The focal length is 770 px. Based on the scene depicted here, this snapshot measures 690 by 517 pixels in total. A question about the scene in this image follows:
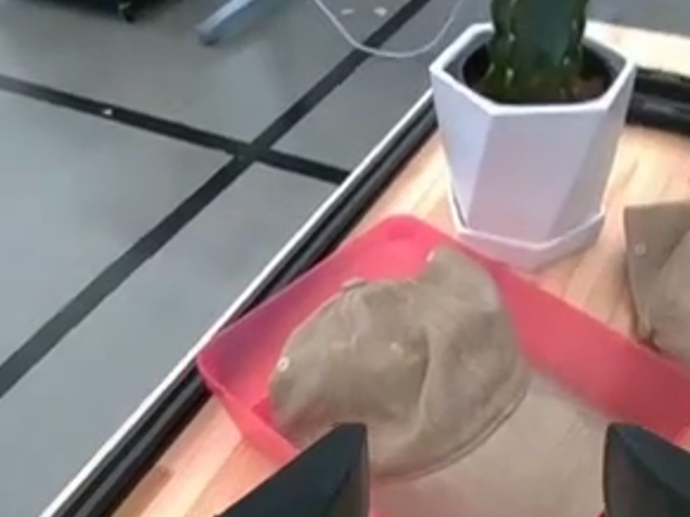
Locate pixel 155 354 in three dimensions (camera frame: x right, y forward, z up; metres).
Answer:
(-0.450, 1.883, -0.234)

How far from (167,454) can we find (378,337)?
0.659 feet

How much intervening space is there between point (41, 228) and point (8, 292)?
270 millimetres

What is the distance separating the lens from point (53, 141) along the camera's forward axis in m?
2.686

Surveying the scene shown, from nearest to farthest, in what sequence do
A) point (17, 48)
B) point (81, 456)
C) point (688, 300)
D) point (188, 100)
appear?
point (688, 300) < point (81, 456) < point (188, 100) < point (17, 48)

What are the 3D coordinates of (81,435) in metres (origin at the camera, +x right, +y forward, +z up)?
(-0.575, 1.722, -0.392)

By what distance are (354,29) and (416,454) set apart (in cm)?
284.1

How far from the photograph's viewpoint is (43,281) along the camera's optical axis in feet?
7.019

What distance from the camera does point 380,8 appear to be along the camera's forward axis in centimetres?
316.9

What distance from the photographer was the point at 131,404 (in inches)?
69.70

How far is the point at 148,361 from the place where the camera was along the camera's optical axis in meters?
1.865

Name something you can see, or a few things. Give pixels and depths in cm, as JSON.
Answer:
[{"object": "red tray", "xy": [641, 380], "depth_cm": 44.7}]

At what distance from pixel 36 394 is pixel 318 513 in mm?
1919

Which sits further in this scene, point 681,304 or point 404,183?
point 404,183

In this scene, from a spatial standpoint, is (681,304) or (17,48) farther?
(17,48)

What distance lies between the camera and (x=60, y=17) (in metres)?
3.403

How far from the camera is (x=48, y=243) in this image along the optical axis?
89.15 inches

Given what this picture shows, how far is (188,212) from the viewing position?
7.529 ft
